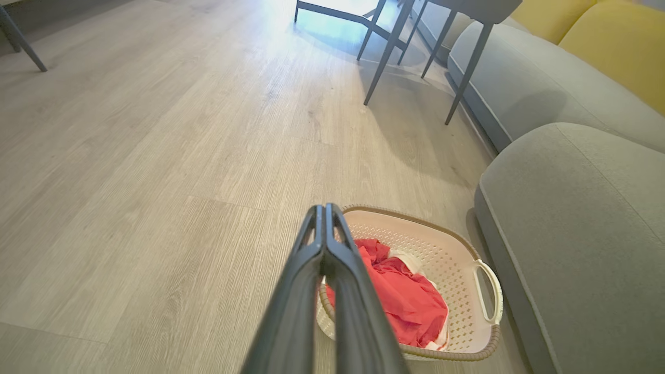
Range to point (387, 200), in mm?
735 mm
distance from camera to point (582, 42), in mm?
1408 mm
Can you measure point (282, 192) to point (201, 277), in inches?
10.6 in
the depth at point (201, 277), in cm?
48.0 cm
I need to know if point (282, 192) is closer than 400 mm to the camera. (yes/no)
no
